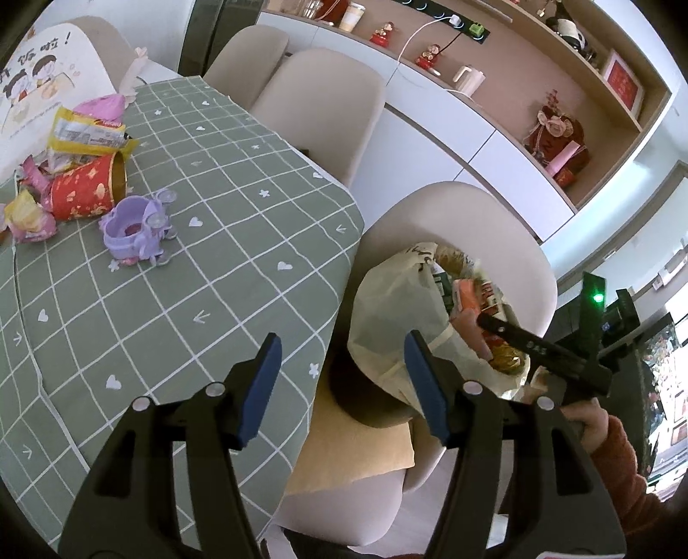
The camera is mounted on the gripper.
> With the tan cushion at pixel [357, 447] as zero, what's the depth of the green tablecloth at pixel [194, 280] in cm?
About -17 cm.
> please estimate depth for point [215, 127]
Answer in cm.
About 35 cm.
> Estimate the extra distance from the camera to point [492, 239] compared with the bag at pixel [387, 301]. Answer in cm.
About 10 cm.
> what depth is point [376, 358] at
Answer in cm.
About 28 cm.
